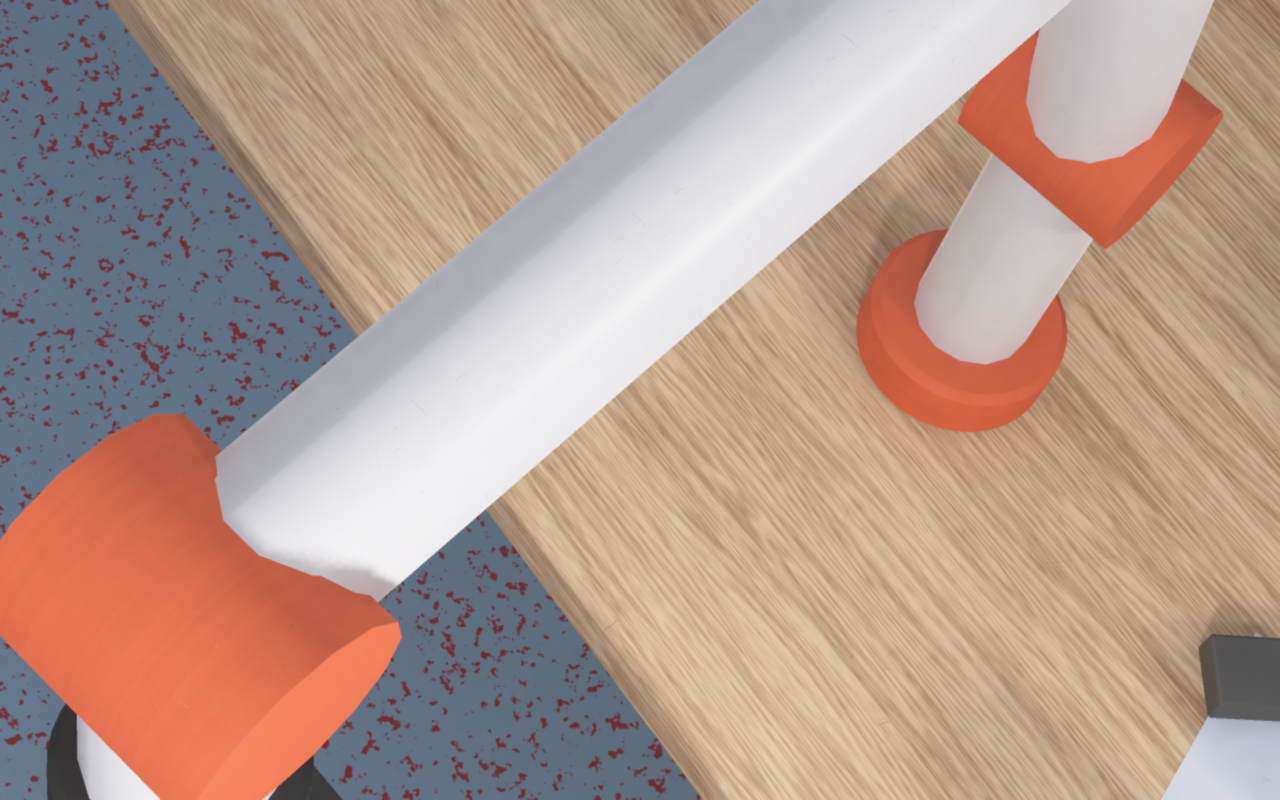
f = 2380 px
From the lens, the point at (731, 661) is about 106.8 centimeters away.
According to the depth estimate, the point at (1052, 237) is 102.8 centimeters from the camera.
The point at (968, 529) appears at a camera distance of 112.3 centimeters.
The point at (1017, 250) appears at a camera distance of 104.2 centimeters.
